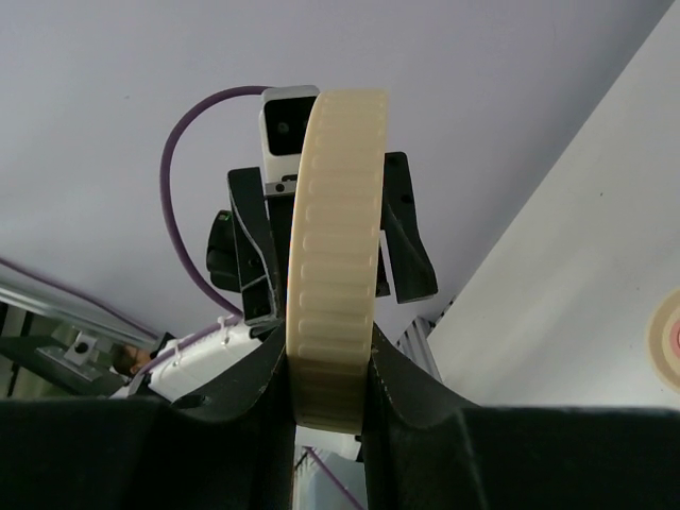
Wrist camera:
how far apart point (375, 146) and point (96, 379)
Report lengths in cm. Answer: 88.8
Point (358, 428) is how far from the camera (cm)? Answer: 11.2
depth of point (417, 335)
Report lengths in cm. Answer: 82.0
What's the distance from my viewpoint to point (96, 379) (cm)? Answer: 80.1
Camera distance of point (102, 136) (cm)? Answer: 66.5
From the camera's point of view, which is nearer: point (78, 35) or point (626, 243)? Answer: point (626, 243)
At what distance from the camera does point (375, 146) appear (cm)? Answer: 10.3
